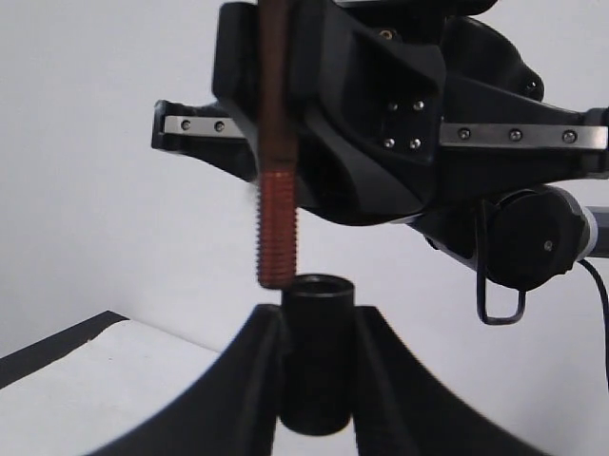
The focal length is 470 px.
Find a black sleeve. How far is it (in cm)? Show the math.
Location: (319, 356)
Endpoints: (317, 435), (320, 275)
Apparent size = √((320 − 317)² + (435 − 275)²) = 160 px
Physical size ≈ 3.4 cm
Distance from the camera = focal length × physical size / apparent size = 470 × 3.4 / 160 = 10.0 cm
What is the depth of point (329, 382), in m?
0.10
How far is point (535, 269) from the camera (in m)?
0.27
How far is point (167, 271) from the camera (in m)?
0.80
